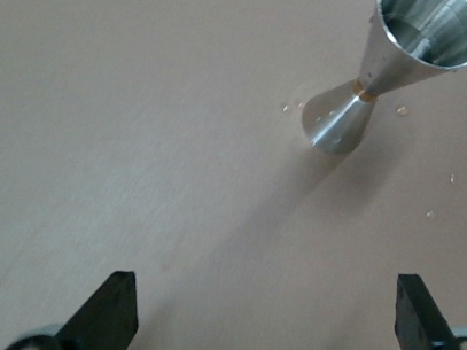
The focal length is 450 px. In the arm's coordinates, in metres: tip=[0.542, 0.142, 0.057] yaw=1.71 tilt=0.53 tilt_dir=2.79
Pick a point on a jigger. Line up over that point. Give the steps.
Jigger: at (426, 28)
Spot straight below the gripper: (241, 284)
Gap right in the picture ≈ 0.066 m
Gap up in the picture ≈ 0.106 m
Picture right, in the arm's axes = (cos(yaw), sin(yaw)) = (cos(1.71), sin(1.71)) = (-0.139, 0.990)
Picture up, in the arm's axes = (-sin(yaw), cos(yaw)) = (-0.990, -0.139)
Move = gap right * picture right + gap up * picture up = 0.066 * (-0.139, 0.990) + 0.106 * (-0.990, -0.139) = (-0.114, 0.051) m
Target = tip + move = (0.542, 0.142) + (-0.114, 0.051) = (0.428, 0.193) m
Length of the move = sqrt((-0.114)^2 + 0.051^2) = 0.125 m
Lined up already (within 0.02 m)? 0.125 >= 0.02, so no
